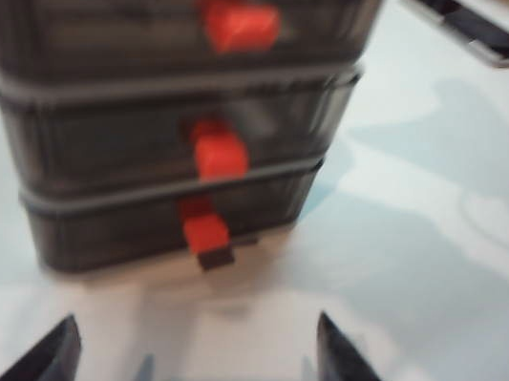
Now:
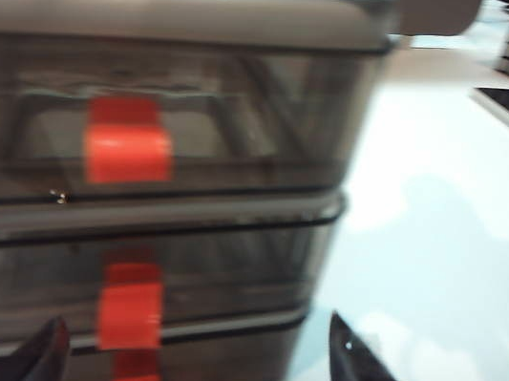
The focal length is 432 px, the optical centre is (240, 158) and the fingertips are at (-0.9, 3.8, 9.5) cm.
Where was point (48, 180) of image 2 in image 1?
[165, 55]
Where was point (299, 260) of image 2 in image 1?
[316, 119]
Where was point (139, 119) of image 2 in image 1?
[240, 2]
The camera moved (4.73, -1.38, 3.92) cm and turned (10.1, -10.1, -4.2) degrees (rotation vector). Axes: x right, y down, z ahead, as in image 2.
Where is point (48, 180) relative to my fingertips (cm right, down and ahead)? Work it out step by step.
Same point in image 1: (165, 55)
Lens distortion: small
Without the rotation = (165, 55) rotated by (-10.1, 10.1, 4.2) degrees = (248, 132)
Parallax in x = 248 - 48 = 200 px
Pixels from centre = 248 - 240 = 8 px
Depth = (focal length * move right - pixels from centre * move ahead) / parallax = (432 * 4.73 - 8 * 3.92) / 200 = (2043.36 - 31.36) / 200 = 2012 / 200 = 10.1 cm
Right of the camera = (x - centre x) * depth / focal length = (48 - 240) * 10.1 / 432 = -4.5 cm
Down from the camera = (y - centre y) * depth / focal length = (180 - 158) * 10.1 / 432 = 0.5 cm
From the fingertips = (right, down, depth) - fingertips = (-4.5, 0.5, 10.1) - (-0.9, 3.8, 9.5) = (-3.6, -3.3, 0.6) cm
Between the fingers? no
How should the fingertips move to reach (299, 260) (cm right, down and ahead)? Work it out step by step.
Same point in image 1: (316, 119)
Lens distortion: small
Without the rotation = (316, 119) rotated by (-10.1, 10.1, 4.2) degrees = (398, 204)
Parallax in x = 398 - 299 = 99 px
Pixels from centre = 398 - 240 = 158 px
Depth = (focal length * move right - pixels from centre * move ahead) / parallax = (432 * 4.73 - 158 * 3.92) / 99 = (2043.36 - 619.36) / 99 = 1424 / 99 = 14.4 cm
Right of the camera = (x - centre x) * depth / focal length = (299 - 240) * 14.4 / 432 = 2.0 cm
Down from the camera = (y - centre y) * depth / focal length = (260 - 158) * 14.4 / 432 = 3.4 cm
From the fingertips = (right, down, depth) - fingertips = (2.0, 3.4, 14.4) - (-0.9, 3.8, 9.5) = (2.9, -0.4, 4.9) cm
Between the fingers? no
